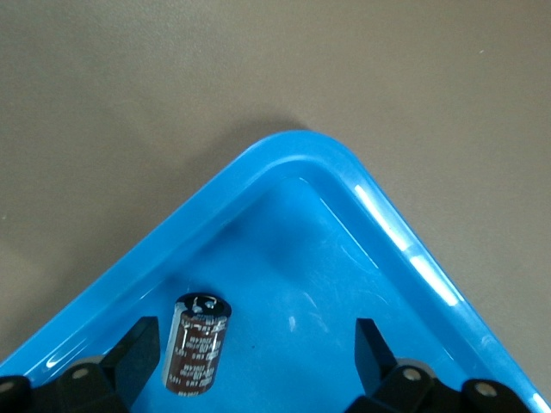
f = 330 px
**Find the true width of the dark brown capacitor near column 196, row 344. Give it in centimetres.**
Approx. 2.8 cm

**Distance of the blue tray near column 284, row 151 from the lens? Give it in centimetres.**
Approx. 14.8 cm

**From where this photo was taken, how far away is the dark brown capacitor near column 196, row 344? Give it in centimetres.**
Approx. 16.8 cm

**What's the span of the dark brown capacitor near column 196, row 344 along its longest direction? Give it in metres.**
Approx. 0.053 m

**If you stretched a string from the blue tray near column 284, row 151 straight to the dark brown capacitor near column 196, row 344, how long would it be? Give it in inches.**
Approx. 4.2 in

